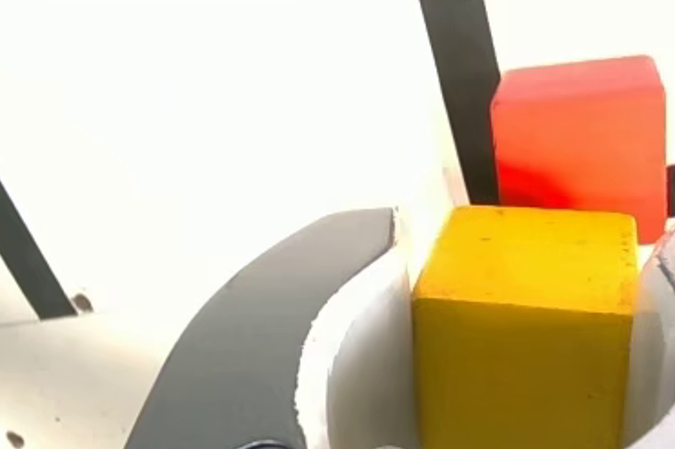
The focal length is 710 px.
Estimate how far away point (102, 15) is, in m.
0.221
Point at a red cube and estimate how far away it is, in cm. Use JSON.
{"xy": [577, 124], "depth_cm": 16.5}
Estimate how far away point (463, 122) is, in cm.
21.3
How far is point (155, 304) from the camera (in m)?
0.276
